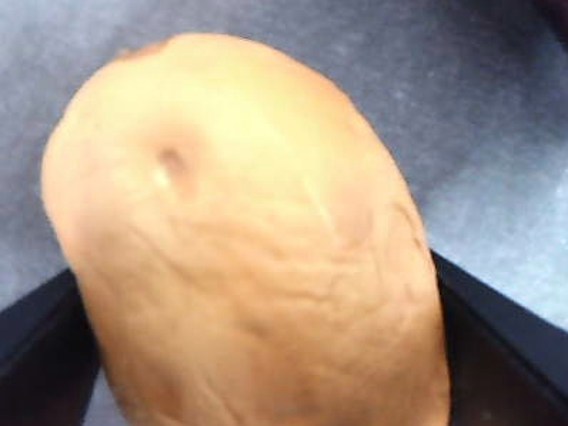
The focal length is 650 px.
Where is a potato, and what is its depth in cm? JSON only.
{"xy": [253, 262], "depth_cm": 8.4}
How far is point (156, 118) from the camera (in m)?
0.09
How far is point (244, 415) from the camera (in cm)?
8.6
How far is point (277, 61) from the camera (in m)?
0.10
